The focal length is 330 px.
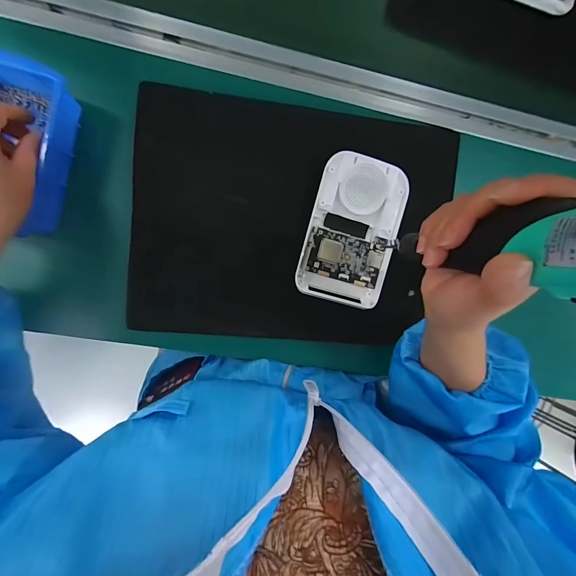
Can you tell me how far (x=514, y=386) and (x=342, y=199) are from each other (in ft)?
0.777

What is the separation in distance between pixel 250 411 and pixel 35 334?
47.5 cm

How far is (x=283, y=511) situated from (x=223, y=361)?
0.199 m

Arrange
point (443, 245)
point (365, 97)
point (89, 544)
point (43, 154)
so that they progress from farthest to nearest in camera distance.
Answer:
point (365, 97) > point (43, 154) > point (443, 245) > point (89, 544)

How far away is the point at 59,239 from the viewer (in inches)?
13.30

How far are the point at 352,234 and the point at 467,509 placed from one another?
0.843 ft

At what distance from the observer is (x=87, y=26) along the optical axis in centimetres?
33.1

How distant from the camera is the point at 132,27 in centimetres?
34.5

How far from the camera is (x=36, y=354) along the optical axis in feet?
1.730

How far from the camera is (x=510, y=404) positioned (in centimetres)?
27.6

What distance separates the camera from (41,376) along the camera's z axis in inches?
21.07

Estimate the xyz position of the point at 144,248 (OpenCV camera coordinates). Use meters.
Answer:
(-0.152, -0.042, 0.350)

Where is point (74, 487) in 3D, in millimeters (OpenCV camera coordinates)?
(-108, 101, 168)

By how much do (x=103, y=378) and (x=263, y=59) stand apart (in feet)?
1.881

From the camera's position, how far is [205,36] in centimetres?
35.7

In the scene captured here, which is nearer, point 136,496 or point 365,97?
point 136,496

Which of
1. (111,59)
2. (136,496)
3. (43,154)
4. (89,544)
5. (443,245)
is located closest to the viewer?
(89,544)

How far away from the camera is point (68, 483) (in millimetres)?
169

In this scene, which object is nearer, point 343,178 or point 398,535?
point 398,535

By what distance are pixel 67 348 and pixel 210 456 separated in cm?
48.7

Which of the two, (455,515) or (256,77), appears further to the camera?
(256,77)

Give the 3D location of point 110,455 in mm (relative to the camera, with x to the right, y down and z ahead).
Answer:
(-101, 95, 187)

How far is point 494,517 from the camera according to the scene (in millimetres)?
216
